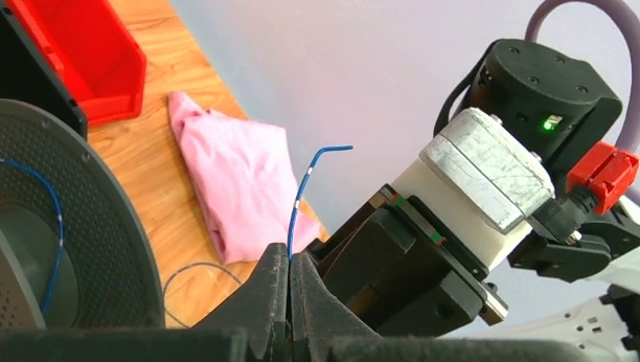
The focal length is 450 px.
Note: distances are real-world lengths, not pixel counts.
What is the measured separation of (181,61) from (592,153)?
57.9 centimetres

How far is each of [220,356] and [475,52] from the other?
74.4 cm

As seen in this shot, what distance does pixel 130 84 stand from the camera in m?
0.48

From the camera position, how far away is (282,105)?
0.82m

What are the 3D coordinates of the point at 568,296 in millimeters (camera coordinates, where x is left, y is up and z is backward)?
(-418, -196, -776)

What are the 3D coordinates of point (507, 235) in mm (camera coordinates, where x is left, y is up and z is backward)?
(-81, -24, -200)

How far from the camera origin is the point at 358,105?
2.568 feet

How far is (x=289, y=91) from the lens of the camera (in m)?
0.81

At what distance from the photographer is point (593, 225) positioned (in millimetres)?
270

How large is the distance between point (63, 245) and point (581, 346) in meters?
0.47

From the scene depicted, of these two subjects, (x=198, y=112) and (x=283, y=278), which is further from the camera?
(x=198, y=112)

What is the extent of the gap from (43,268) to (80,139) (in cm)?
7.0

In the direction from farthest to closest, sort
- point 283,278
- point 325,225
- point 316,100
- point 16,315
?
point 325,225
point 316,100
point 16,315
point 283,278

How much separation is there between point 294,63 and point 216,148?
270 millimetres

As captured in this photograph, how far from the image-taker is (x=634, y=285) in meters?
0.34

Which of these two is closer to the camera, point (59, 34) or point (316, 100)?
point (59, 34)

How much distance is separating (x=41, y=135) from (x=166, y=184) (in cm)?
30.8

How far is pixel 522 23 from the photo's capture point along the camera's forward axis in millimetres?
676

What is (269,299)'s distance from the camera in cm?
9.6

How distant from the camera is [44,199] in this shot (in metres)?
0.23

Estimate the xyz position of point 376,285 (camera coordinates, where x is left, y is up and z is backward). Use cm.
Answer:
(-2.7, -5.0, -21.6)

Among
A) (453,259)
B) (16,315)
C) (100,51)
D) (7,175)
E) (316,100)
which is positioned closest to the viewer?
(16,315)

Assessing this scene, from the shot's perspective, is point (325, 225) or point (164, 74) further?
point (325, 225)
